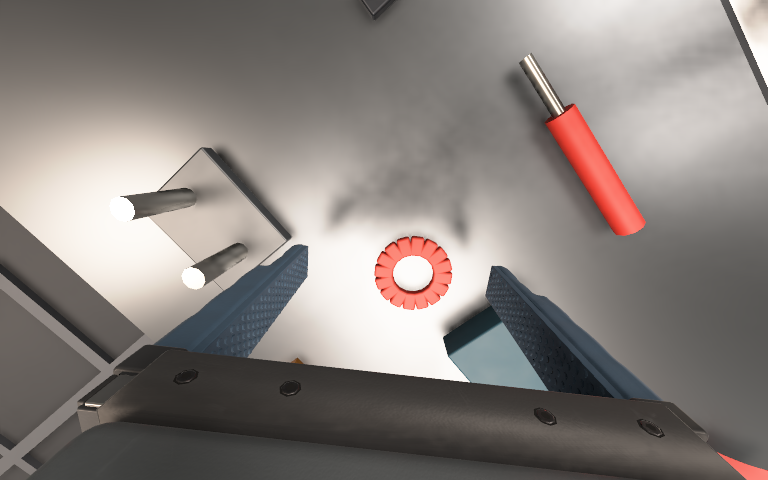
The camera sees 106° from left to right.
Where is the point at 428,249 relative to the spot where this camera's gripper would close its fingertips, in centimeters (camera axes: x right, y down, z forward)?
(2.9, -1.4, 4.6)

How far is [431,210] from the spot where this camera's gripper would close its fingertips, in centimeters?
7.3

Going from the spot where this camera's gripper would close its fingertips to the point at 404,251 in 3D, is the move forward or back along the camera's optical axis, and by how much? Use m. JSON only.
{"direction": "forward", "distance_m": 0.047}

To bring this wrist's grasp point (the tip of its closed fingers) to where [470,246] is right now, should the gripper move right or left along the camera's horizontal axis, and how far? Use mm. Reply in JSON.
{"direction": "right", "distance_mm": 67}

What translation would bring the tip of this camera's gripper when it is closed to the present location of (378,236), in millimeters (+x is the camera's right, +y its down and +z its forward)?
(-15, -25, 53)

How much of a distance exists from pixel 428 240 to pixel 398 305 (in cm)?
6.7

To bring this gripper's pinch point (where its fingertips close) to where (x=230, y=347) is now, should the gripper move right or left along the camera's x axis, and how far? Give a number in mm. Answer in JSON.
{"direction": "left", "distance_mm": 67}

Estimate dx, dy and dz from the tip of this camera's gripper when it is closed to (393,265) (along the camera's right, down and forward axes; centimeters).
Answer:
(-0.2, 0.1, 5.1)

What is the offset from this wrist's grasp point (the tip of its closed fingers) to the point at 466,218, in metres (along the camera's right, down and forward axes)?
(0.062, -0.041, 0.046)

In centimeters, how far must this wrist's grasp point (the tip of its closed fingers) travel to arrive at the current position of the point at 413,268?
6.2

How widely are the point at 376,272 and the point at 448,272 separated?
65 millimetres

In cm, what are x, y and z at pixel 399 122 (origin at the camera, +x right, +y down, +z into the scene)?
(1.2, -9.5, 23.4)

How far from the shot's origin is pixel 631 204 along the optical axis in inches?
8.88

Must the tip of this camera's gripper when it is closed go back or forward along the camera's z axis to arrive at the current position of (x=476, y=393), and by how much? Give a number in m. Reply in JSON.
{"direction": "back", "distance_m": 0.136}

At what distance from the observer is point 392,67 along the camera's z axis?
22.3 centimetres

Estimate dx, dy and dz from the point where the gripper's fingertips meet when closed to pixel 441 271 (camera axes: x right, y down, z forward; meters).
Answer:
(0.041, 0.006, 0.051)

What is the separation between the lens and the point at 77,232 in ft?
0.88

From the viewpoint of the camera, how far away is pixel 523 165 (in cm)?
23.9

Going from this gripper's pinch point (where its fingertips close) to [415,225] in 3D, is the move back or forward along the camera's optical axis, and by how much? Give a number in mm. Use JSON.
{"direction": "forward", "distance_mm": 49}

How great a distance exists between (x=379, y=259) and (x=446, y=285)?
0.07m
